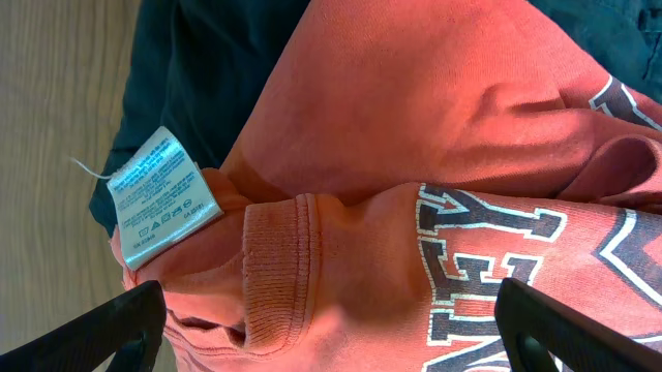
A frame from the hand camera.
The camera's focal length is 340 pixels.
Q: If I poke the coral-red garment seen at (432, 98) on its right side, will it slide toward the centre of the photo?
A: Yes.
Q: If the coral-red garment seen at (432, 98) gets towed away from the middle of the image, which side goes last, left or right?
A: Left.
